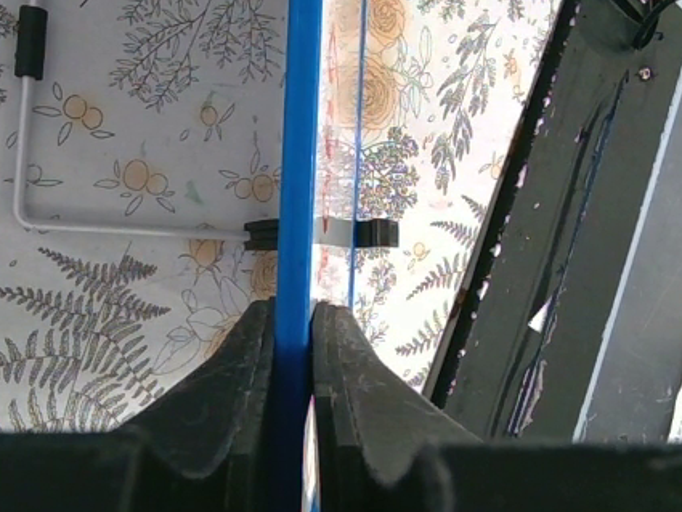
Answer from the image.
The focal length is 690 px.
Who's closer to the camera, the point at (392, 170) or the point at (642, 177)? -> point at (392, 170)
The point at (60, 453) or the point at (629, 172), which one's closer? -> point at (60, 453)
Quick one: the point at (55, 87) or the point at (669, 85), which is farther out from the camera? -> point at (669, 85)
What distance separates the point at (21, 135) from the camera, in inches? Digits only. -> 10.2
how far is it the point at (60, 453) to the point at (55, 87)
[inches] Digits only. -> 10.4
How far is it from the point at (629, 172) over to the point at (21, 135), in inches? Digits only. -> 15.5
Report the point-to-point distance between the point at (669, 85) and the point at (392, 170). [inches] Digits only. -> 10.3
